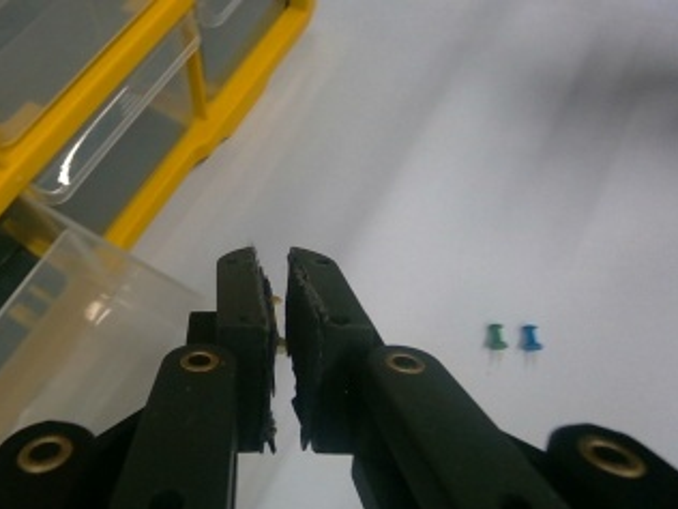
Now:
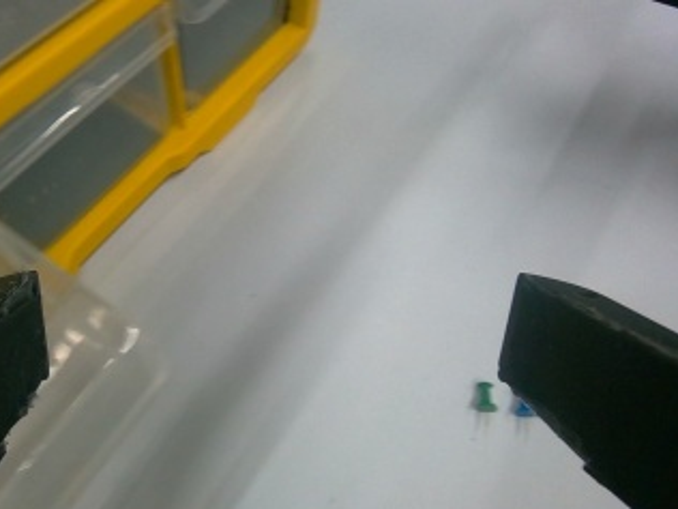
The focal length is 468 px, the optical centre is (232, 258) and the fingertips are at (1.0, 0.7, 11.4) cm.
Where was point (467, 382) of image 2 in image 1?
[480, 325]
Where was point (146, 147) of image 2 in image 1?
[175, 139]
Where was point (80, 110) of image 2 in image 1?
[129, 119]
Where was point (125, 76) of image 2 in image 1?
[162, 83]
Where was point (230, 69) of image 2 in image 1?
[242, 58]
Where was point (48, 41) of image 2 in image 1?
[98, 62]
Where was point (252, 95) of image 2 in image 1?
[264, 79]
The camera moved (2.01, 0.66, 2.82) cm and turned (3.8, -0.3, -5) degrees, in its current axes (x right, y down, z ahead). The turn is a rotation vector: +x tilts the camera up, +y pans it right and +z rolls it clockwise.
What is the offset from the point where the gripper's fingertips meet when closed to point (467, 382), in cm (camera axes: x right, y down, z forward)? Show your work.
In image 1: (480, 325)
Lens distortion: small
Without the rotation = (480, 325) rotated by (-3.8, 0.3, 5) degrees = (478, 379)
Shift in x = 478 - 467 = 11 px
Pixels from centre = 478 - 232 = 246 px
Depth = (focal length * move right - pixels from centre * move ahead) / shift = (468 * 2.01 - 246 * 2.82) / 11 = (940.68 - 693.72) / 11 = 246.96 / 11 = 22.5 cm
Right of the camera = (x - centre x) * depth / focal length = (467 - 232) * 22.5 / 468 = 11.3 cm
Down from the camera = (y - centre y) * depth / focal length = (382 - 258) * 22.5 / 468 = 6.0 cm
Offset = (right, down, depth) - fingertips = (11.3, 6.0, 22.5) - (1.0, 0.7, 11.4) = (10.3, 5.3, 11.1) cm
Would closing now pinch that exact spot? no
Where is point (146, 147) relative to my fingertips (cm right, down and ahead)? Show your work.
In image 1: (175, 139)
Lens distortion: small
Without the rotation = (175, 139) rotated by (-3.8, 0.3, 5) degrees = (187, 167)
Shift in x = 187 - 146 = 41 px
Pixels from centre = 187 - 232 = -45 px
Depth = (focal length * move right - pixels from centre * move ahead) / shift = (468 * 2.01 - (-45) * 2.82) / 41 = (940.68 - (-126.9)) / 41 = 1067.58 / 41 = 26.0 cm
Right of the camera = (x - centre x) * depth / focal length = (146 - 232) * 26.0 / 468 = -4.8 cm
Down from the camera = (y - centre y) * depth / focal length = (147 - 258) * 26.0 / 468 = -6.2 cm
Offset = (right, down, depth) - fingertips = (-4.8, -6.2, 26.0) - (1.0, 0.7, 11.4) = (-5.8, -6.9, 14.6) cm
Would closing now pinch that exact spot? no
